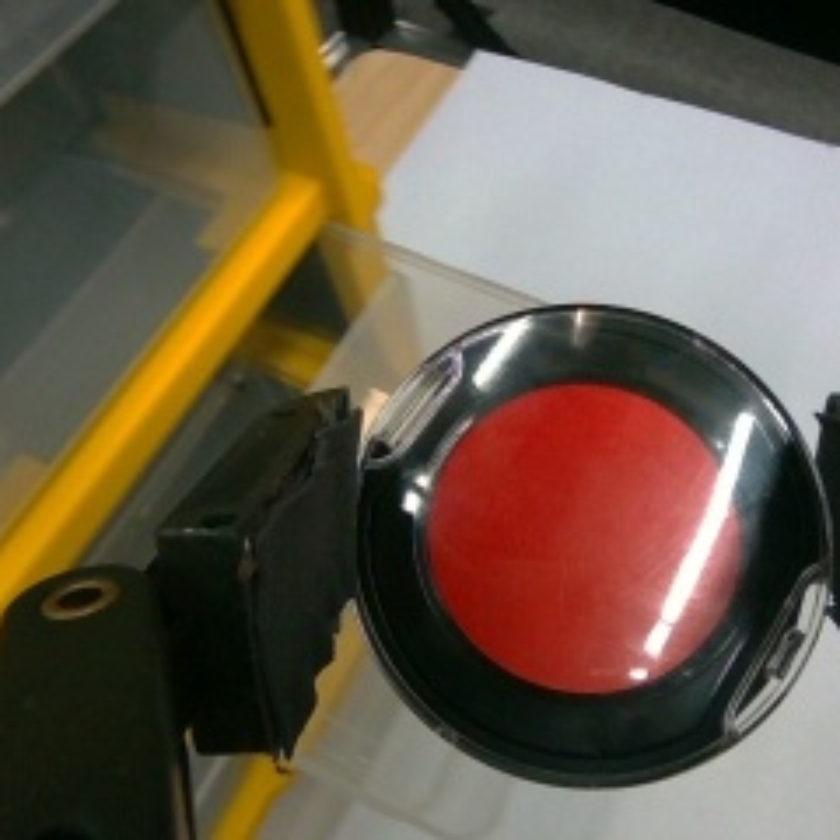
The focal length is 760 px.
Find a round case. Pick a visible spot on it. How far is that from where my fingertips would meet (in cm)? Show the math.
Where the fingertips would meet: pixel (579, 471), depth ~ 11.4 cm
Round case: pixel (572, 526), depth ~ 8.5 cm
Ahead = object depth - fingertip depth = 8.5 - 11.4 = -2.9 cm
Right of the fingertips ~ -0.3 cm
Down from the fingertips ~ 0.4 cm
Straight-line distance = sqrt(ahead**2 + right**2 + down**2) = sqrt((-2.9)**2 + (-0.3)**2 + 0.4**2) = 2.9 cm
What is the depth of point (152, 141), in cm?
14.9
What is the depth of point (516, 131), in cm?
50.0
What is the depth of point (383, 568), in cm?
8.3
